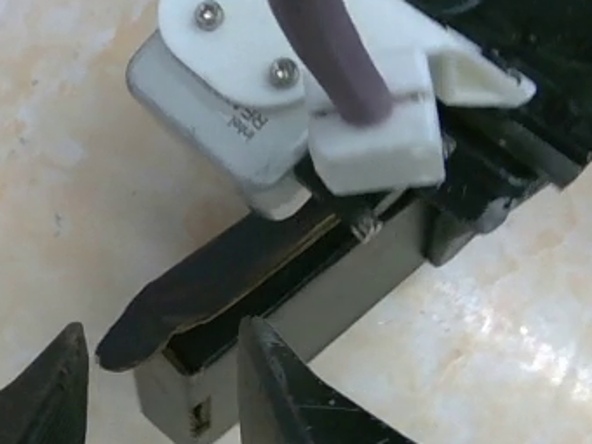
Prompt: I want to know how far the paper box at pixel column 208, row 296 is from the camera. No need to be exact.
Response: Roughly 8in

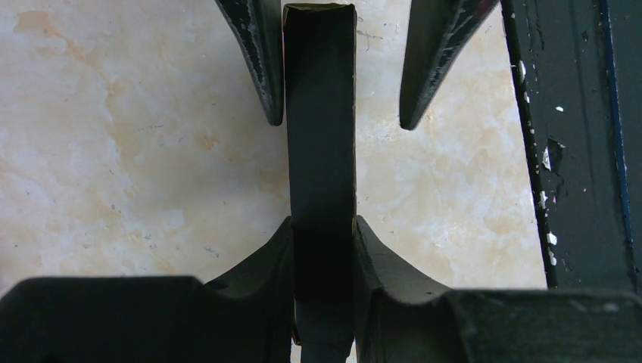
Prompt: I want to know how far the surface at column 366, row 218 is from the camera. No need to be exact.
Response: Roughly 9in

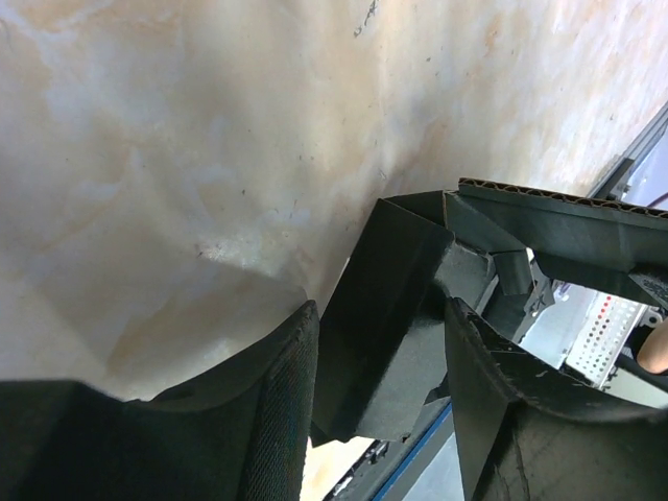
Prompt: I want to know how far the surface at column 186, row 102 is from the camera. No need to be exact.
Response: Roughly 4in

